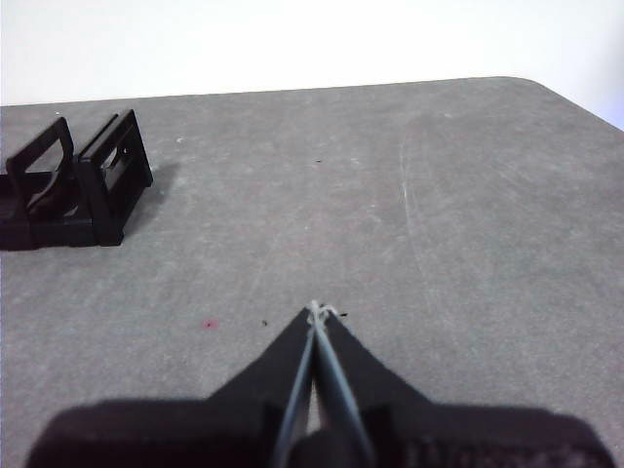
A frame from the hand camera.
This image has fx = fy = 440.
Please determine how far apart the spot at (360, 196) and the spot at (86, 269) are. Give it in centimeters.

24.0 cm

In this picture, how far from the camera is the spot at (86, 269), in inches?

13.3 in

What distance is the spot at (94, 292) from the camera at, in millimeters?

315 mm

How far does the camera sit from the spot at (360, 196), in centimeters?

41.8 cm

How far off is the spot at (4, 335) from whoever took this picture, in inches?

11.1 in

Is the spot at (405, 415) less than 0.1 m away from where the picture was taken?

yes

